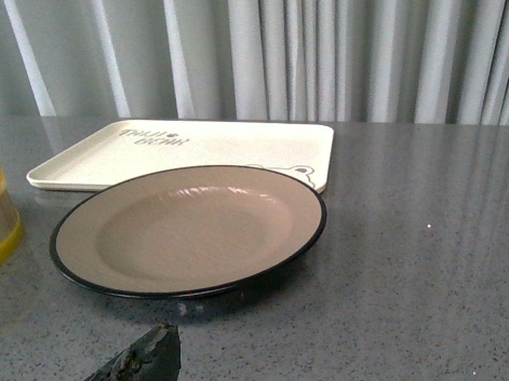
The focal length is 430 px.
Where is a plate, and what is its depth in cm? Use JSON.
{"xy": [184, 231], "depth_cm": 39.7}
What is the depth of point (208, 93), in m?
0.79
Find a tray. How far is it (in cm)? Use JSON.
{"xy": [126, 150], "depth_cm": 65.0}
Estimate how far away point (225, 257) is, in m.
0.36
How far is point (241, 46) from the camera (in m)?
0.73
